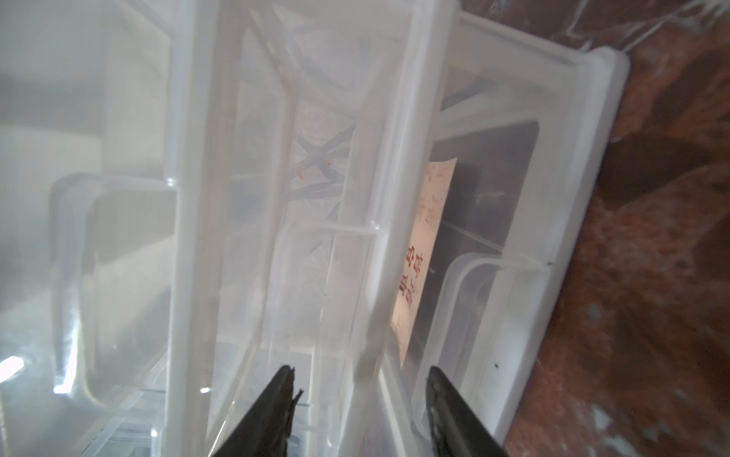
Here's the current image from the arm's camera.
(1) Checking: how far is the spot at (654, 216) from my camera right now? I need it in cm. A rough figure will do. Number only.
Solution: 8
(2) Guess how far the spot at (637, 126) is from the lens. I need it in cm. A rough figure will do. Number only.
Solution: 8
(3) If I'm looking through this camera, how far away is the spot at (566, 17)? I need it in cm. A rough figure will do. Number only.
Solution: 12
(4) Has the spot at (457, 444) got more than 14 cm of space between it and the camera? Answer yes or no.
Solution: No.
